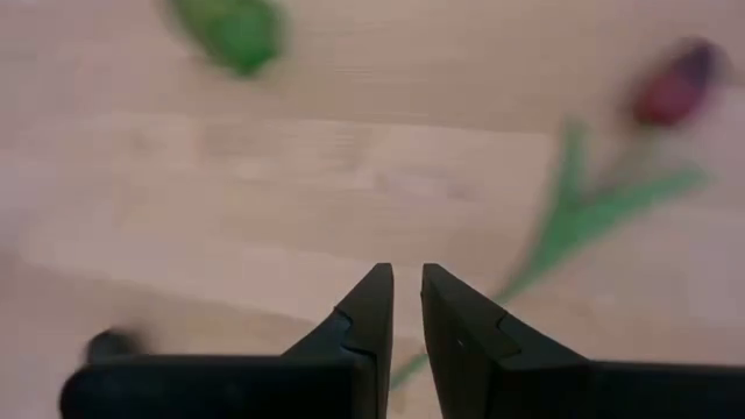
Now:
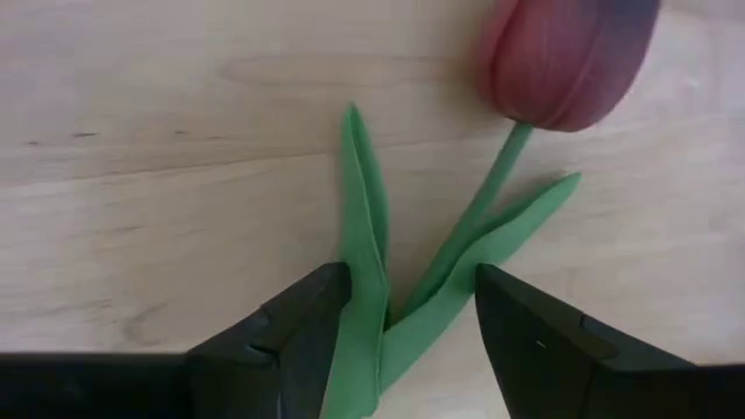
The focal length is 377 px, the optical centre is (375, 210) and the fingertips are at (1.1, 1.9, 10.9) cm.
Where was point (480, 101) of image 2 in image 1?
[636, 122]
